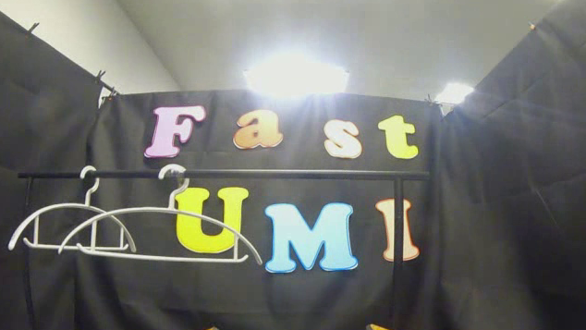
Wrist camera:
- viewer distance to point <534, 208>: 63 cm.
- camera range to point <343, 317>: 94 cm.
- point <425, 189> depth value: 122 cm.
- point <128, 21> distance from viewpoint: 221 cm.
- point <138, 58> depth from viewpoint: 253 cm.
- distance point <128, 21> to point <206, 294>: 277 cm.
